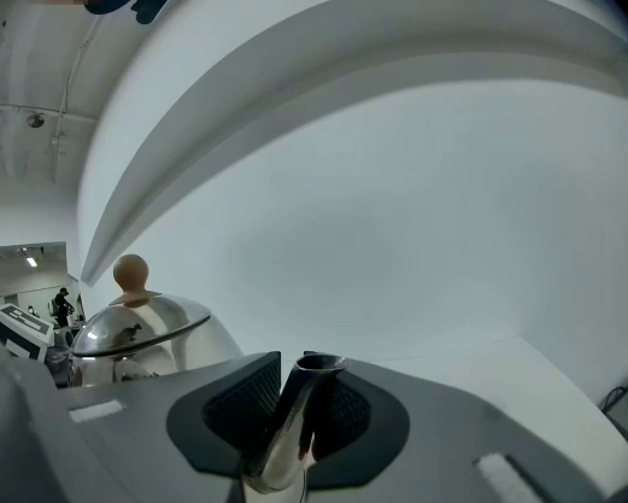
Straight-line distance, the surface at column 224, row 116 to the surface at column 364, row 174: 425 mm.
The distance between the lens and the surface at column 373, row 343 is 353 mm.
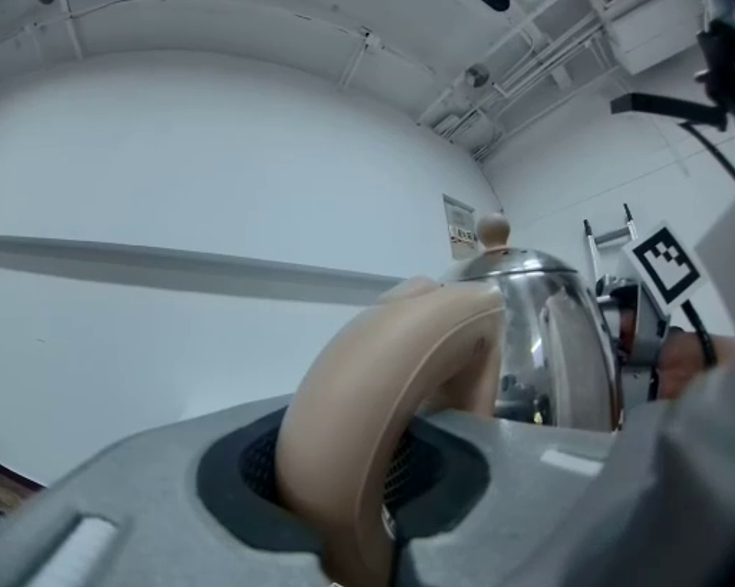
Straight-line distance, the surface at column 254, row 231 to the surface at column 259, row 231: 19 mm.
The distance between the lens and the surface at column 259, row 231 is 857 mm.
